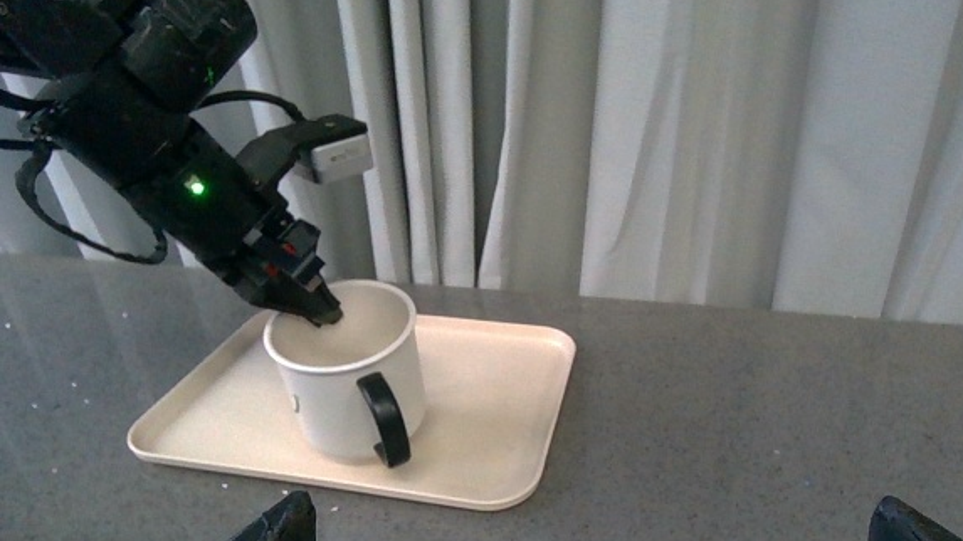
How far past the fingertips, in the pointing direction, is the white cylindrical ceramic mug? Reply in plain English. The white cylindrical ceramic mug: 28.2 cm.
how far left-right is the white cylindrical ceramic mug relative to the hand
Reply in plain English. Around 12.4 cm left.
